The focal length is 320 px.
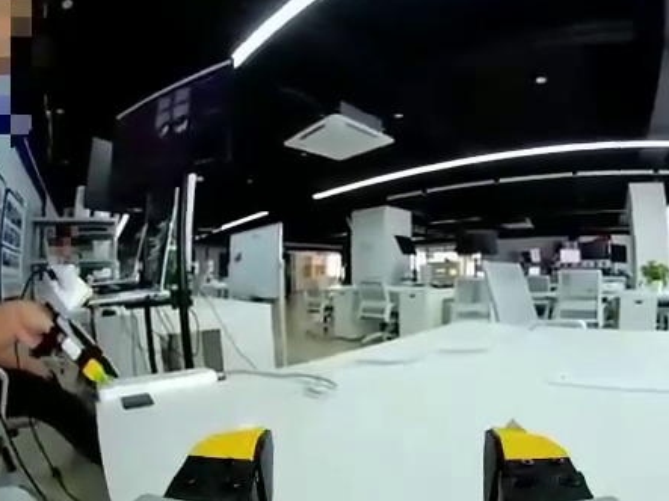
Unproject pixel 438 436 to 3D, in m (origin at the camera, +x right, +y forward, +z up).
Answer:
(0.111, 0.293, -0.205)

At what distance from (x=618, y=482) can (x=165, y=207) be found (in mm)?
1698

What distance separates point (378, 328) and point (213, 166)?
3632mm

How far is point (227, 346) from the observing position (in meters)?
1.912

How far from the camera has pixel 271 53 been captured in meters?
2.298

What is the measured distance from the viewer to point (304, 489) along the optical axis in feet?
0.691

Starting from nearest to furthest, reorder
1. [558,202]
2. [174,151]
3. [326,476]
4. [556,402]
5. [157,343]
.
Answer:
[326,476]
[556,402]
[174,151]
[157,343]
[558,202]

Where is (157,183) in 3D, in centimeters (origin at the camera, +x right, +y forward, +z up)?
(-61.7, 97.1, 24.7)

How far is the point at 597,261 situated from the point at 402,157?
3696 millimetres

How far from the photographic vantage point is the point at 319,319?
199.40 inches

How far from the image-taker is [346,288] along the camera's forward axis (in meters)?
4.431

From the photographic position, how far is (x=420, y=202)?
497.5 cm

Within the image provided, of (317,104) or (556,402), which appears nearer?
(556,402)

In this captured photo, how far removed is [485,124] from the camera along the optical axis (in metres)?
3.173

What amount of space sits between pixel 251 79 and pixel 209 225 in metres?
2.798

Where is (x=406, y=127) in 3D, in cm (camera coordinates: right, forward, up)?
(81.4, 352.7, 148.5)

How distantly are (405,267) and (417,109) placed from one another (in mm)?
2437

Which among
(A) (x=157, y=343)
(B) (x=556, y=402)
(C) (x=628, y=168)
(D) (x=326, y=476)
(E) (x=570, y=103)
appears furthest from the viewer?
(C) (x=628, y=168)

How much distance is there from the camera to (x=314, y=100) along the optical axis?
119.78 inches

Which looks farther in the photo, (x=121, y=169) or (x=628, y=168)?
(x=628, y=168)

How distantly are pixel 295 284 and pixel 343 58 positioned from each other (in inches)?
139.63

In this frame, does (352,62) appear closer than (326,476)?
No

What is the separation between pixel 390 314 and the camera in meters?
3.911
